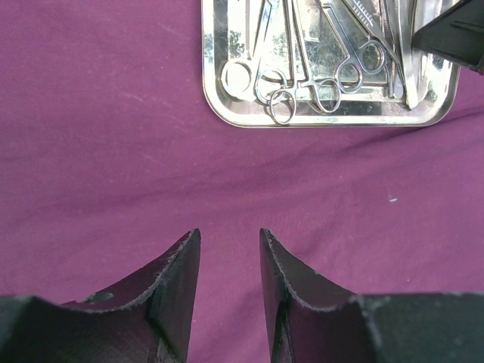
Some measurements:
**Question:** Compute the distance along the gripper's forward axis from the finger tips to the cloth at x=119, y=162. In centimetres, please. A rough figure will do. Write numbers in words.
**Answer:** eight centimetres

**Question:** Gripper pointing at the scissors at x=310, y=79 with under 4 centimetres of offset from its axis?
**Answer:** no

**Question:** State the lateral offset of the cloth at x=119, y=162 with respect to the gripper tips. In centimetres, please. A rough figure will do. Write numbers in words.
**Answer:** left nine centimetres

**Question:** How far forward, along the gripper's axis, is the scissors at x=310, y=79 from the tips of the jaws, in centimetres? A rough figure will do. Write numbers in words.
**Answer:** fifteen centimetres

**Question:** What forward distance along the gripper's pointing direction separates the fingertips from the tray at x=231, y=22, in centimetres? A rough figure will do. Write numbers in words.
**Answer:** sixteen centimetres

